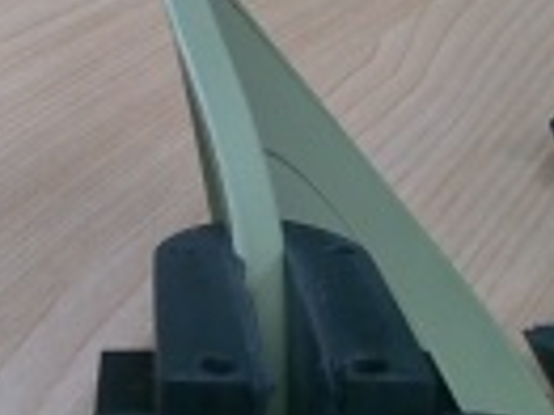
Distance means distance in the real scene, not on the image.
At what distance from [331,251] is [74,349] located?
0.13 metres

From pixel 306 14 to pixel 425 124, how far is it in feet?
0.20

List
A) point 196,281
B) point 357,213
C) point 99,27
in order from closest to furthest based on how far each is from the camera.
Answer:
point 196,281, point 357,213, point 99,27

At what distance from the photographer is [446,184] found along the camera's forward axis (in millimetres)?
293

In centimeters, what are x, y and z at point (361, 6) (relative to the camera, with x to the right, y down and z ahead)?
(3.0, -7.3, 34.6)

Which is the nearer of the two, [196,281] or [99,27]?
[196,281]

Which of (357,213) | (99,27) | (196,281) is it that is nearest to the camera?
(196,281)

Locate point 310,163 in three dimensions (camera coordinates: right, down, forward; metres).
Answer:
(0.006, -0.008, 0.176)

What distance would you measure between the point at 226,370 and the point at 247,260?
0.085ft

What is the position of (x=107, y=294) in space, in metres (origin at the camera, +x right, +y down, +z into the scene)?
(-0.044, 0.023, 0.236)

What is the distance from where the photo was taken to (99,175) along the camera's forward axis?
26.3cm

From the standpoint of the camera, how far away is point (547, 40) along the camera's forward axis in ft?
1.17

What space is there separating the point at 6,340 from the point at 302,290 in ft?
0.47

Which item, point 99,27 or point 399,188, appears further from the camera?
point 99,27

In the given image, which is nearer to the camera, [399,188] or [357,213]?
[357,213]

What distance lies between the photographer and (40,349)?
0.22m

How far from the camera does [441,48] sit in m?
0.34

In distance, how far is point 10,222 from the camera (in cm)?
24.4

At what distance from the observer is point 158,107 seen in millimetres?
288

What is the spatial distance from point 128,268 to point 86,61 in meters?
0.09

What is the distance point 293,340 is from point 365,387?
0.058 ft

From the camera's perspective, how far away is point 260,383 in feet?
0.26

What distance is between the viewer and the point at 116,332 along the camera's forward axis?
22.8 centimetres
